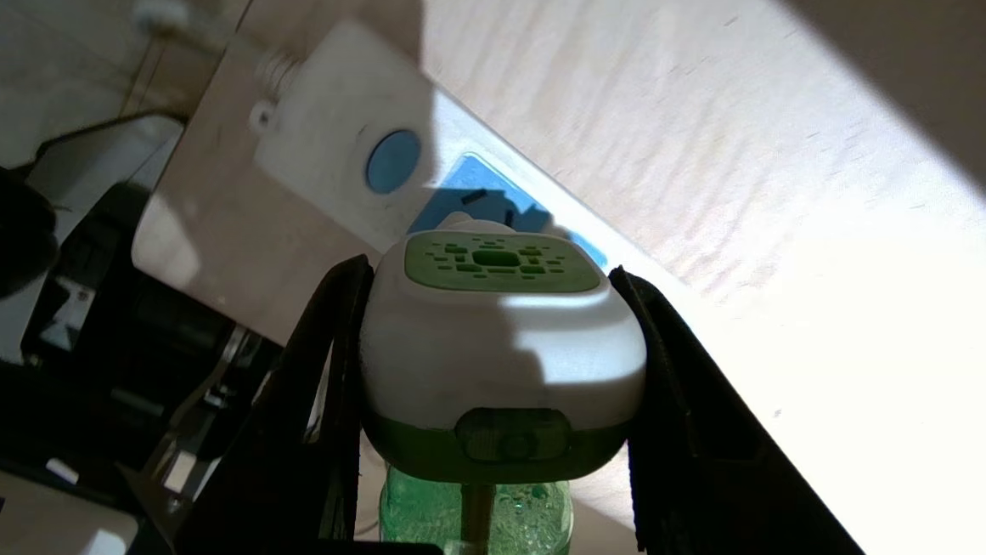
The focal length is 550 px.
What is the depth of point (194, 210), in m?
0.198
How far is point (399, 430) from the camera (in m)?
0.083
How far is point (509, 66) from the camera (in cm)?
19.1
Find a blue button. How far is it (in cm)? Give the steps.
Pixel: (395, 155)
Endpoints: (376, 191), (410, 130)
Size in the image = √((410 − 376)² + (191 − 130)²) = 70 px
True size ≈ 2.5 cm
Depth = focal length × true size ÷ size in the image = 550 × 2.5 ÷ 70 = 19.6 cm
